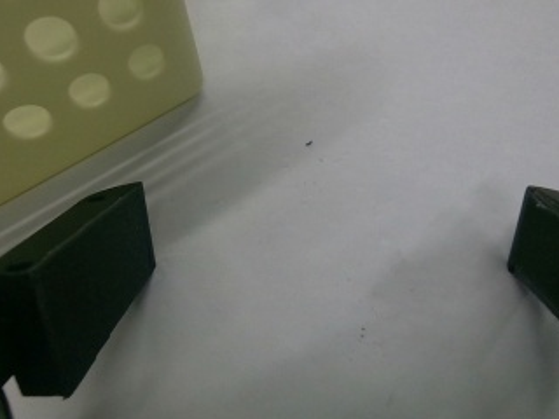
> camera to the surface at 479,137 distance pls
10.9 centimetres from the camera.
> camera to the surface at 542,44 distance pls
12.4 centimetres from the camera.
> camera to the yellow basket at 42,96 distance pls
9.0 centimetres from the camera.
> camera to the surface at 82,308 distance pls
6.8 centimetres from the camera.
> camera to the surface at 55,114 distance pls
9.4 centimetres from the camera.
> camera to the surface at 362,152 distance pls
10.9 centimetres from the camera.
